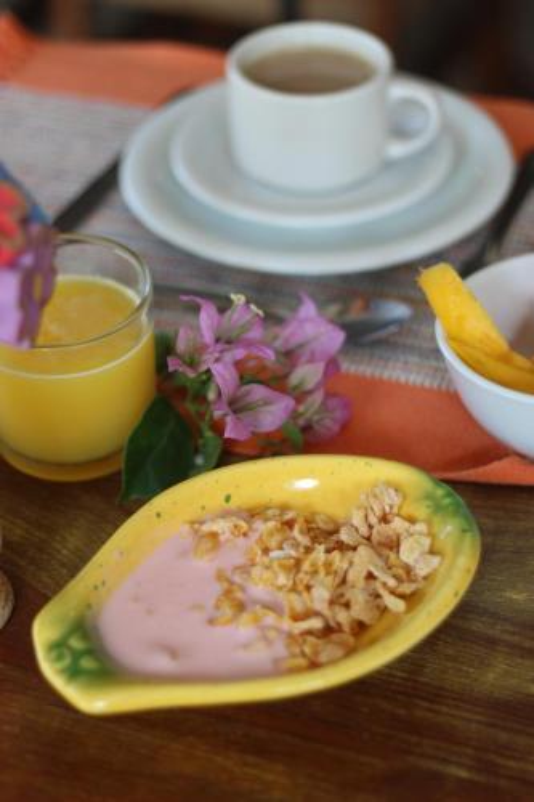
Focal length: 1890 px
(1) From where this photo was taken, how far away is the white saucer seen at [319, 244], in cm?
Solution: 89.9 cm
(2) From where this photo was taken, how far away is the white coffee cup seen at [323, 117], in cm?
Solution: 89.7 cm
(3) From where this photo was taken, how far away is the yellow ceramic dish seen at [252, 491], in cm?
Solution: 75.0 cm
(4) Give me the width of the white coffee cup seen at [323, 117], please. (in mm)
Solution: 82 mm
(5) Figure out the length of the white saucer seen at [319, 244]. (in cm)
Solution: 18.0 cm
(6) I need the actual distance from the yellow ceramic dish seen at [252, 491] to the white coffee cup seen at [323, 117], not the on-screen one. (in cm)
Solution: 22.8 cm
